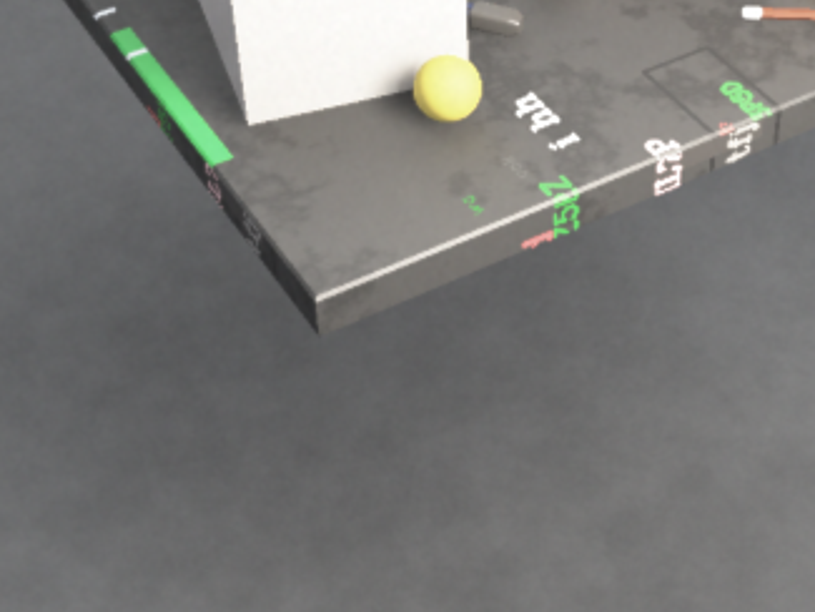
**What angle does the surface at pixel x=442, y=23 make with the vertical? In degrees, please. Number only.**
0

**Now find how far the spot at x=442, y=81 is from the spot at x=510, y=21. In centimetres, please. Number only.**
10.2

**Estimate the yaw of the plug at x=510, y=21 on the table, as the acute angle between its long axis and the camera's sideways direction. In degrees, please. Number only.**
24

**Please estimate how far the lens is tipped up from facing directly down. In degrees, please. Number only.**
46

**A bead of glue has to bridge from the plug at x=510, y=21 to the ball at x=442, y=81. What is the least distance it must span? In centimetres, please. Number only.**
6.5

